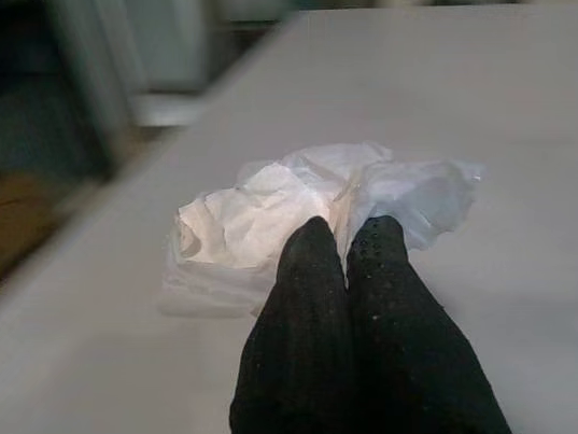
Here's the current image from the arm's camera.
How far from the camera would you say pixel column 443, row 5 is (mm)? Approximately 986 mm.
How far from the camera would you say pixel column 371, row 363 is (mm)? Approximately 61 mm.
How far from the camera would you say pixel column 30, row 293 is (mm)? Approximately 255 mm.
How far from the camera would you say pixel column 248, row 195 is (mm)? Approximately 126 mm.
